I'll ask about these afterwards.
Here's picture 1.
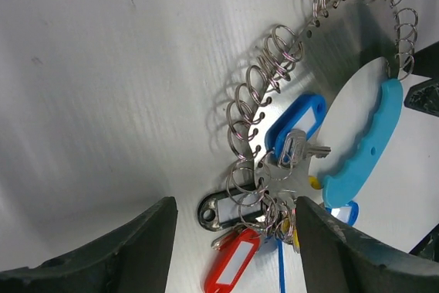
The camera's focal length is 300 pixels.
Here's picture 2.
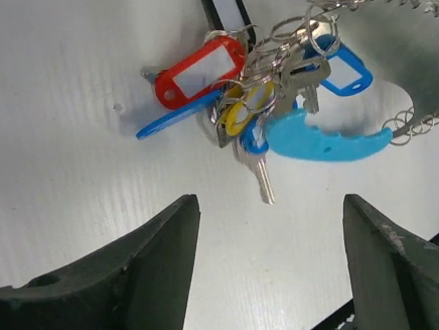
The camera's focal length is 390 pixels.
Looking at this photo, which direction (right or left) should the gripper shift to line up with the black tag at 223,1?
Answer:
left
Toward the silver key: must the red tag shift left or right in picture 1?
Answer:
right
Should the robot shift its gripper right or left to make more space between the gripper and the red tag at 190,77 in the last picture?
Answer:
right
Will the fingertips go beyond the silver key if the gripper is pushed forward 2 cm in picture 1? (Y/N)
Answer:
N
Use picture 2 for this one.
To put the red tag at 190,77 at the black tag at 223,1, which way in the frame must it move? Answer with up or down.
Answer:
up
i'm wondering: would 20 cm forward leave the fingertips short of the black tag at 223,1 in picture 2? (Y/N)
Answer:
N
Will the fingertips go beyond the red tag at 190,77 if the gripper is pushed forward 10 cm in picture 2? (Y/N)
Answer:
Y
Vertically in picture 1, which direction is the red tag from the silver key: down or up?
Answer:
down
